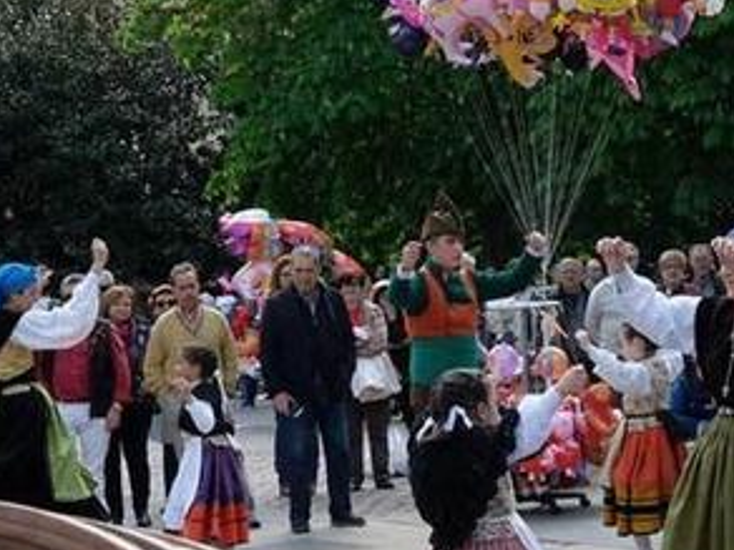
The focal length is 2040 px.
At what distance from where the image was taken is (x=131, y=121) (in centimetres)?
3612

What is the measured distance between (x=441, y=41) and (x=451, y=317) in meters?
1.75

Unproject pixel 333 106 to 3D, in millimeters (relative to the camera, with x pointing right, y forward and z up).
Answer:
(-391, 24701, 2007)

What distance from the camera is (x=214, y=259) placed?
35.8m

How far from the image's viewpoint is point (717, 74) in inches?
894

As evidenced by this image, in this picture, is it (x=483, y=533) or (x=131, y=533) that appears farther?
(x=483, y=533)

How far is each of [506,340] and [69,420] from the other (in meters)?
3.05

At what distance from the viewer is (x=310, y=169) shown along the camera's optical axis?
86.2 feet

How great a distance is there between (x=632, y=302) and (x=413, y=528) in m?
4.30

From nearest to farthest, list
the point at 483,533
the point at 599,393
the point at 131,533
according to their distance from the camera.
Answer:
1. the point at 131,533
2. the point at 483,533
3. the point at 599,393

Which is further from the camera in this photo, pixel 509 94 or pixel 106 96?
pixel 106 96

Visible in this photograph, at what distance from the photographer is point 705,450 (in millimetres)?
7003

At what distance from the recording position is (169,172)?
36.0 meters

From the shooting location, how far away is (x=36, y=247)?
118 feet

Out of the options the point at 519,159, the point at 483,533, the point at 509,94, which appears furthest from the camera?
the point at 509,94

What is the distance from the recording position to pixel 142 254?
3555 cm

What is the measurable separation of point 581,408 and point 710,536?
6.38 m

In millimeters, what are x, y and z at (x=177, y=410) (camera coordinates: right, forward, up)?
(-1164, 12725, -841)

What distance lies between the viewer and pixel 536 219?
17095 mm

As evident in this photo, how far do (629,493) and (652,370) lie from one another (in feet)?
2.46

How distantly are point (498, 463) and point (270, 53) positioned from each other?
65.8ft

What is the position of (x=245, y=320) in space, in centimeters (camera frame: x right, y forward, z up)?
(-117, 1996, -44)

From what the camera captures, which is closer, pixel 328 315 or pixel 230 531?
pixel 230 531
